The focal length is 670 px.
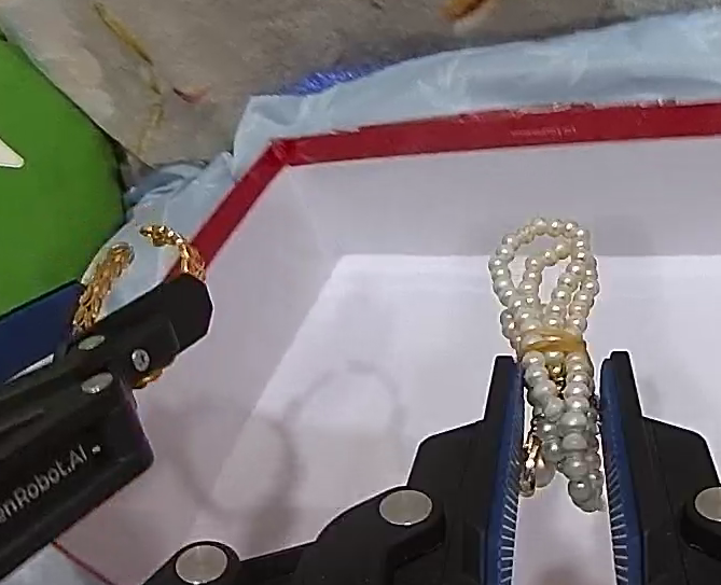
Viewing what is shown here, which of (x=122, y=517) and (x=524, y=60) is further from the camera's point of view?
(x=524, y=60)

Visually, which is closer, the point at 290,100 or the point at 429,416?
the point at 429,416

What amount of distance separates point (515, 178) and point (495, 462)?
0.23 m

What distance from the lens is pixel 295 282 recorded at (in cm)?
39.0

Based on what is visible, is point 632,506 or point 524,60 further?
point 524,60

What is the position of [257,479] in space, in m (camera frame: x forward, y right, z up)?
(0.331, -0.056, -0.094)

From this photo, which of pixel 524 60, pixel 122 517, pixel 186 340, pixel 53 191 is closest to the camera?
pixel 186 340

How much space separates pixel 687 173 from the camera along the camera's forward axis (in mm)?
251

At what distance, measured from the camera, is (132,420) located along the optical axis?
130mm

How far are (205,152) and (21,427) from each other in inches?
19.82

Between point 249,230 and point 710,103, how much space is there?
0.24m

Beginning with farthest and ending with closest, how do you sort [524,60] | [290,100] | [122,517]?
1. [290,100]
2. [524,60]
3. [122,517]

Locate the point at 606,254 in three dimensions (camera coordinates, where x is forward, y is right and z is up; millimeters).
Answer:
(301, 116, 17)

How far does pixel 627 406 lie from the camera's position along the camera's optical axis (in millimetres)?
96

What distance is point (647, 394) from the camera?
0.847 ft

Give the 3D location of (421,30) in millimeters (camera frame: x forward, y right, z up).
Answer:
(420, 35, 173)

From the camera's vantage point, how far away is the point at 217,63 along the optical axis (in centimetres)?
49.4

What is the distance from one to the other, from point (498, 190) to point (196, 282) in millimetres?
172

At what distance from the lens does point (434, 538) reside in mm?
77

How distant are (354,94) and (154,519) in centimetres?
30.5

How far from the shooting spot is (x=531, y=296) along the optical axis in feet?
0.47

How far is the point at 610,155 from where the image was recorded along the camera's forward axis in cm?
26.4

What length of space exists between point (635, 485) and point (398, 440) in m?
0.23
